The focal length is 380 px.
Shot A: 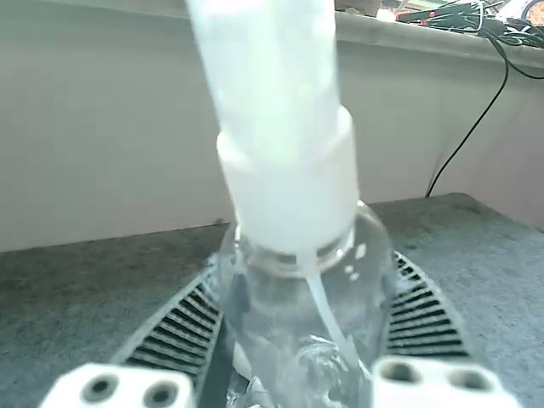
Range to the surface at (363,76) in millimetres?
496 millimeters
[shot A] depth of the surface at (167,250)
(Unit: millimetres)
422 millimeters
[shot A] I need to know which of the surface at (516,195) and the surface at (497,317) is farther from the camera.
the surface at (516,195)
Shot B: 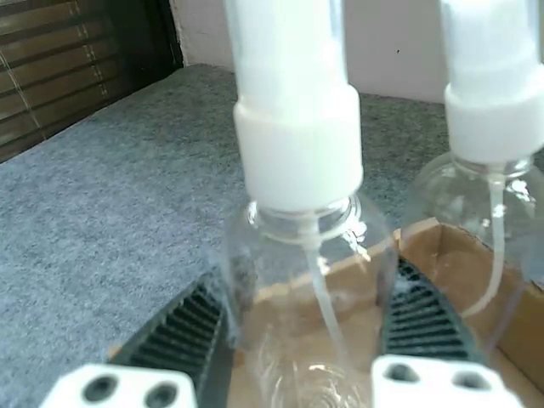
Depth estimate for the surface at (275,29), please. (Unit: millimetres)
68 millimeters
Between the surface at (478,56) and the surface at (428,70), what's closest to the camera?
the surface at (478,56)
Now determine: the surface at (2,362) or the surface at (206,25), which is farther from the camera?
the surface at (206,25)
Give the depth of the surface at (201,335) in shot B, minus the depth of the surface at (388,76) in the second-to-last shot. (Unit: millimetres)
-419 millimeters
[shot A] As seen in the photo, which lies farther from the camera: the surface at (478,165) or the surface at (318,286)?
the surface at (478,165)
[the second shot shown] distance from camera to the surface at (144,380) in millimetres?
75 millimeters
